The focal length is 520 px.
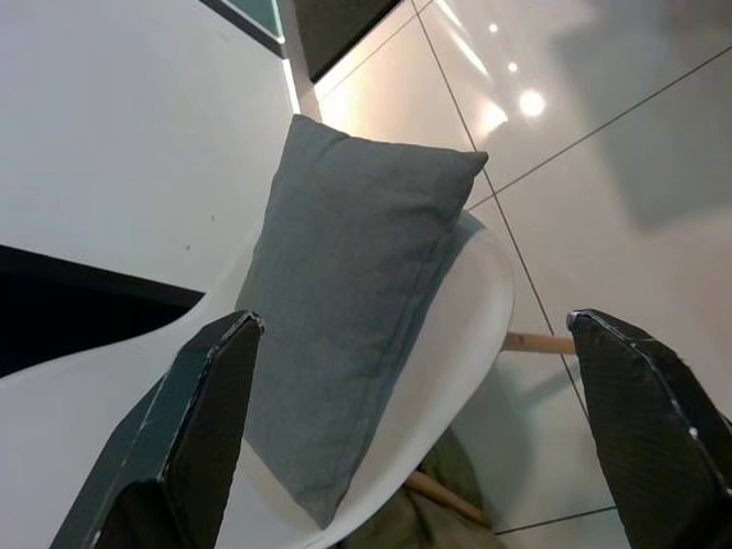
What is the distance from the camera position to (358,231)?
1.723 ft

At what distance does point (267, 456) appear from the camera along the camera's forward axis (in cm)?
57.7

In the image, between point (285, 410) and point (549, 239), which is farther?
point (549, 239)

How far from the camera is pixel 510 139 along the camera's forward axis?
101.3 centimetres

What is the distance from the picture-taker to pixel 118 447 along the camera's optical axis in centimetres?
7.1

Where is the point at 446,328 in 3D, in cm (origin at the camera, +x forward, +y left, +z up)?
(56.1, -8.6, -5.9)

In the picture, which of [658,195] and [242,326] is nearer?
[242,326]

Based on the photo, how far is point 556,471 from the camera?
0.833 meters

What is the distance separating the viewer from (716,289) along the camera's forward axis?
779mm

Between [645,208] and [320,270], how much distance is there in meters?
0.594

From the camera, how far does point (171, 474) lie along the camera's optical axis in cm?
6.9

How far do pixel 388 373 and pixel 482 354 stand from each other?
106 millimetres

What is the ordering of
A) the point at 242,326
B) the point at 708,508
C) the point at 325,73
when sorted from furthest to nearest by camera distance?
1. the point at 325,73
2. the point at 242,326
3. the point at 708,508

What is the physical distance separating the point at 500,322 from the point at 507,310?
0.049ft

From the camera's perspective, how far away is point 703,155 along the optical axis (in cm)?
80.6

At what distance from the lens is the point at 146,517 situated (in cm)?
6.8

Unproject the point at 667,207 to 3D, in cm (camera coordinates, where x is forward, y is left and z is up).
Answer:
(82.3, -48.5, 10.8)

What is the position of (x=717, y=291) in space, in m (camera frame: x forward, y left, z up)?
(0.778, -0.536, -0.026)

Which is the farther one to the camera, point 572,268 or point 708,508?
point 572,268

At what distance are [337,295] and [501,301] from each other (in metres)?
0.169

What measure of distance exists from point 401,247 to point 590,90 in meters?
0.631

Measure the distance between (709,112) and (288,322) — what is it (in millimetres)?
744

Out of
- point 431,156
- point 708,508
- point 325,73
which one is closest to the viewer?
point 708,508
